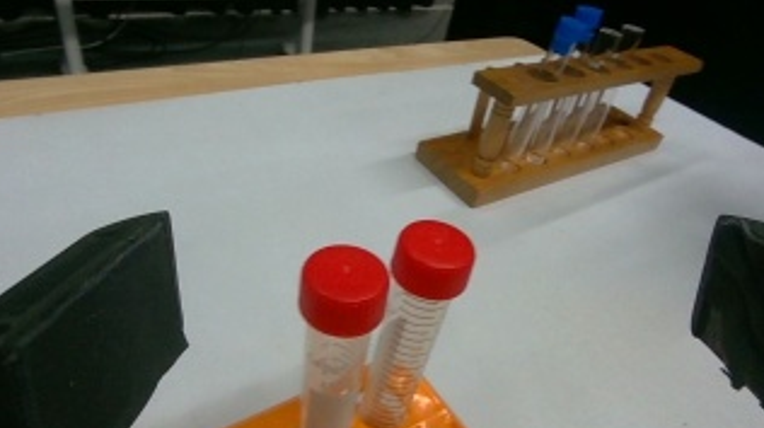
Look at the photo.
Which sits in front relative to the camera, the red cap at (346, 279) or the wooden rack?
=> the red cap
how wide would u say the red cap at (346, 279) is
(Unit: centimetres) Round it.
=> ~2 cm
